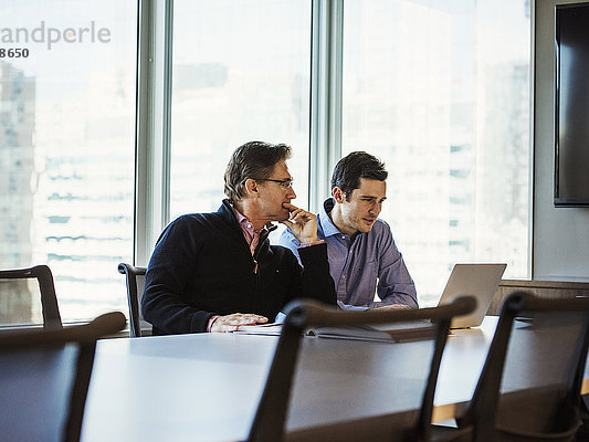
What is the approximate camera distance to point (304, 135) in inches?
202

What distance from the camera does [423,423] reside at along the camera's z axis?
51.3 inches

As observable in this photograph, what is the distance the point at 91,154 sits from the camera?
12.5ft

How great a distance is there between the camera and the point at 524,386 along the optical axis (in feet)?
4.81

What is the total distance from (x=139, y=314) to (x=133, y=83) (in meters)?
1.49

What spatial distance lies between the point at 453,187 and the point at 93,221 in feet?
7.50

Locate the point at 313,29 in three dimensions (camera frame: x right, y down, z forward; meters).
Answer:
(0.12, -1.25, 5.20)

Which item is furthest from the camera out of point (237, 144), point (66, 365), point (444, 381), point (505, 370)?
point (237, 144)

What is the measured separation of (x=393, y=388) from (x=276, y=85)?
148 inches

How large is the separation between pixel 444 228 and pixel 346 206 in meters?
1.52

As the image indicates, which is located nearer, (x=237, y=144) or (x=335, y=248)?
(x=335, y=248)

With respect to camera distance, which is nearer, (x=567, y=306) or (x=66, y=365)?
(x=66, y=365)

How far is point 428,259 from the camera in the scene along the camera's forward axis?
504cm

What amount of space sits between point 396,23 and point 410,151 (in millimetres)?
843

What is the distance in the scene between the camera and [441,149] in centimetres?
503

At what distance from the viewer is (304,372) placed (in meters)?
1.10

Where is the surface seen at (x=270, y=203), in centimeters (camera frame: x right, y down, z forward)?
(-10, -7, 316)

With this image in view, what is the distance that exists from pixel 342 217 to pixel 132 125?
119cm

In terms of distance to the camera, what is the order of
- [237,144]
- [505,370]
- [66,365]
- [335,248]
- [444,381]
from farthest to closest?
[237,144]
[335,248]
[444,381]
[505,370]
[66,365]

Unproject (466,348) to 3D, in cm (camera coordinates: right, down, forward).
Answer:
(48, 35, 223)

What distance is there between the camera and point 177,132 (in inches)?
166

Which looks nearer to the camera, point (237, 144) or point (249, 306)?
point (249, 306)

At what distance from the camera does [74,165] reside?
3755 mm
